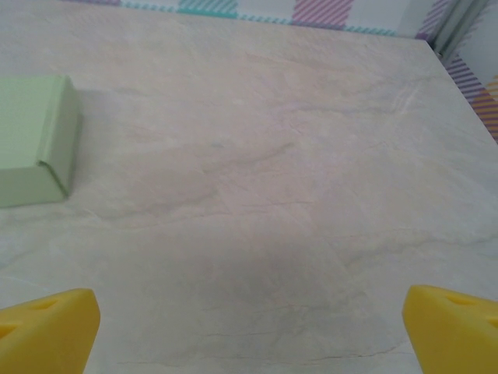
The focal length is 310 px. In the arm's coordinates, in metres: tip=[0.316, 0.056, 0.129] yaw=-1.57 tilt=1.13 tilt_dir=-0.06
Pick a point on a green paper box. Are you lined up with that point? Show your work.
Green paper box: at (39, 105)
Spot straight below the gripper: (226, 365)
Gap right in the image ≈ -0.155 m
Gap up in the image ≈ 0.165 m
Image right, in the arm's axes = (cos(yaw), sin(yaw)) = (cos(-1.57), sin(-1.57)) = (0.001, -1.000)
Image up, in the arm's axes = (-sin(yaw), cos(yaw)) = (1.000, 0.001)
Move = gap right · image right + gap up · image up = -0.155 · (0.001, -1.000) + 0.165 · (1.000, 0.001) = (0.165, 0.155) m
Target = tip + move = (0.316, 0.056) + (0.165, 0.155) = (0.481, 0.211) m
Distance to move = √(0.165² + 0.155²) = 0.226 m
Lined up (within 0.02 m)? 0.226 ≥ 0.02, so no
